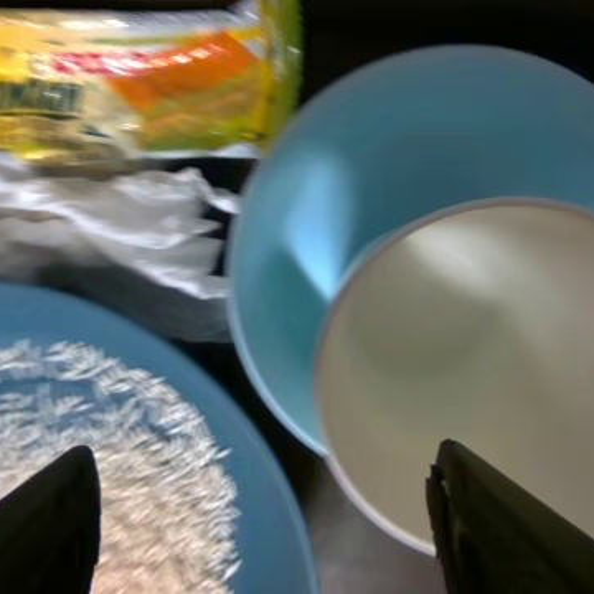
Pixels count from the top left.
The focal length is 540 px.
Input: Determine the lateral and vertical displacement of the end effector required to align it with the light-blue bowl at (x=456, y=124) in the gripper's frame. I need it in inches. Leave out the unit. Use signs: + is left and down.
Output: (-2.2, -2.1)
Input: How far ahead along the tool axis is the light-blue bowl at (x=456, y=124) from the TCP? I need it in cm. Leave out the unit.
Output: 8.5
